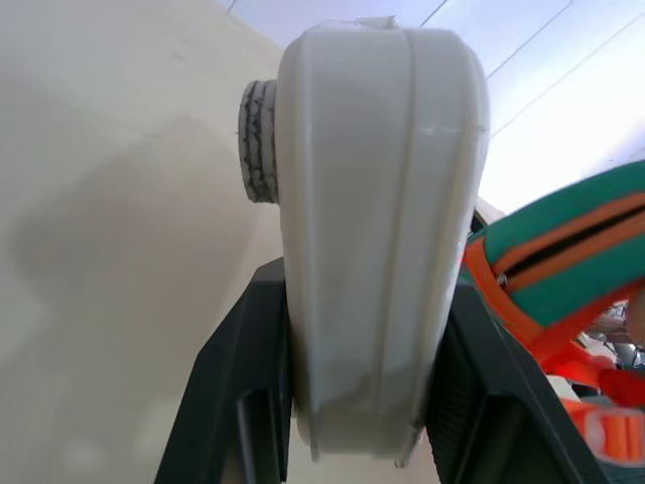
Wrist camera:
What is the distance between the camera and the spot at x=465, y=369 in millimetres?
around 58 millimeters
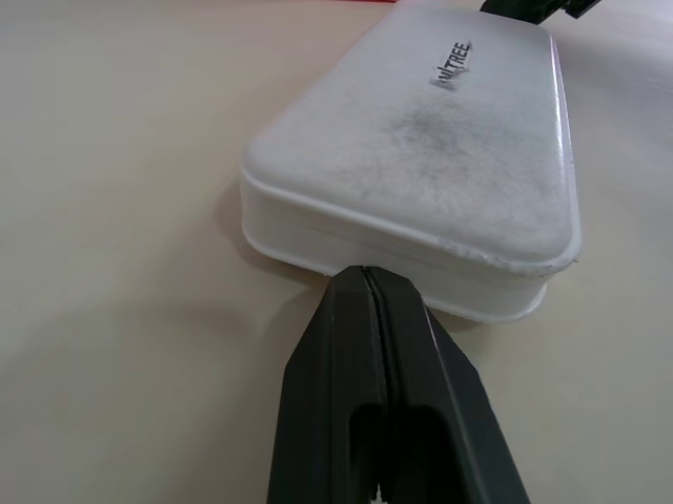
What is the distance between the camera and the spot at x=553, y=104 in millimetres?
around 136 millimeters
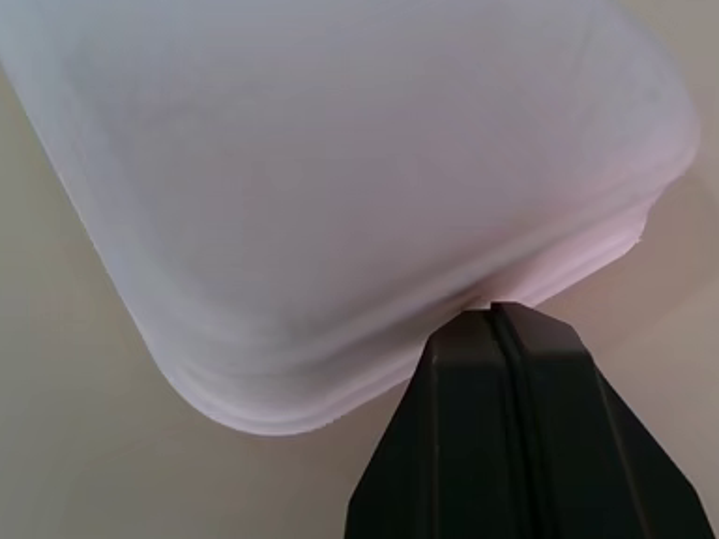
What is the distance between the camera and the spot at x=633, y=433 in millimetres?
around 66 millimeters
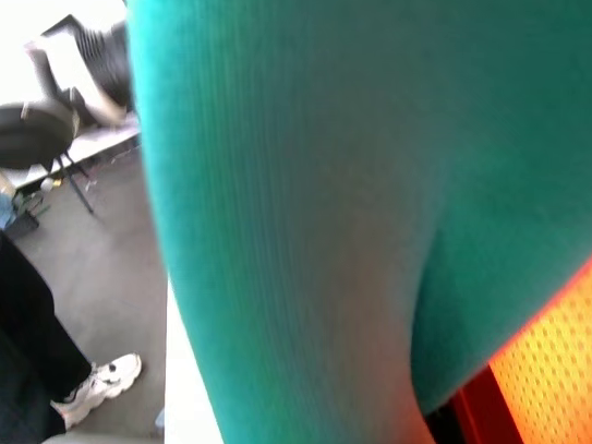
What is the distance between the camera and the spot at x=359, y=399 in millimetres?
around 66 millimeters
